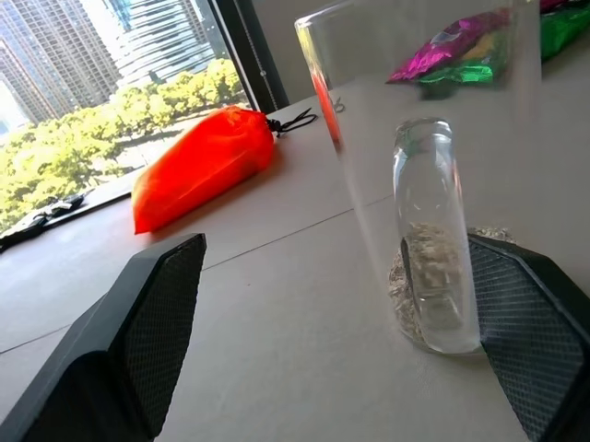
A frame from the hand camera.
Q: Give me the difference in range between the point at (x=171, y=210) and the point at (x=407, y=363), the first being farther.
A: Roughly 0.194 m
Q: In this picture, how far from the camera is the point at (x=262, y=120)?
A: Roughly 0.374 m
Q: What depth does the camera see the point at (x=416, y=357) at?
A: Roughly 0.132 m
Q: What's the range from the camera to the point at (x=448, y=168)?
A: Roughly 0.089 m
